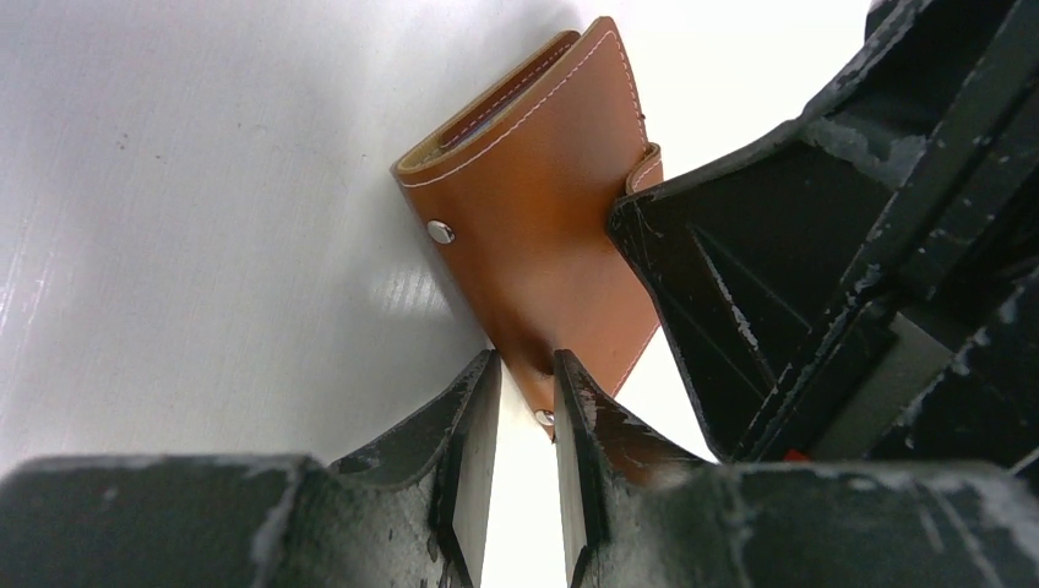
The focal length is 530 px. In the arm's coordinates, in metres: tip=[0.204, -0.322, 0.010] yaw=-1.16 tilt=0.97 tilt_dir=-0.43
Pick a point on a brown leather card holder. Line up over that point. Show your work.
Brown leather card holder: pixel (513, 178)
Going straight down, the gripper lands at: (520, 361)
Offset right in the image ≈ -0.009 m
Offset up in the image ≈ 0.051 m
Image right, in the arm's axes = (cos(yaw), sin(yaw)) = (cos(-1.16), sin(-1.16)) = (0.399, -0.917)
Image up, in the arm's axes = (-sin(yaw), cos(yaw)) = (0.917, 0.399)
Move = offset right × image right + offset up × image up = -0.009 × (0.399, -0.917) + 0.051 × (0.917, 0.399) = (0.043, 0.029) m
New position = tip + move = (0.204, -0.322) + (0.043, 0.029) = (0.247, -0.293) m
Length of the move = √(0.043² + 0.029²) = 0.052 m
Lined up already (within 0.02 m)? 0.052 ≥ 0.02, so no
